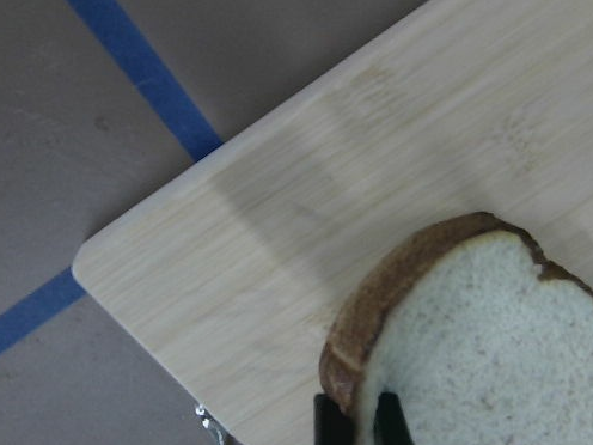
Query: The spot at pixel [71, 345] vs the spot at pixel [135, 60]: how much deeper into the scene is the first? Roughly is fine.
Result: With the spot at pixel [135, 60] set to zero depth, the spot at pixel [71, 345] sits at 28 mm.
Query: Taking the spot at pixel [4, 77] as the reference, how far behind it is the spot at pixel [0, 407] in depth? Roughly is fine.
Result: Compared with the spot at pixel [4, 77], the spot at pixel [0, 407] is farther from the lens by 35 mm.
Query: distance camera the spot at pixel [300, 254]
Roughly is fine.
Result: The distance from the camera to the spot at pixel [300, 254] is 158 mm.
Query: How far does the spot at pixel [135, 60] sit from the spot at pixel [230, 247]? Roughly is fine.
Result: The vector from the spot at pixel [230, 247] to the spot at pixel [135, 60] has a length of 55 mm.
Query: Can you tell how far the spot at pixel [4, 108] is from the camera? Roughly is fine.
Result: From the lens, the spot at pixel [4, 108] is about 148 mm away.
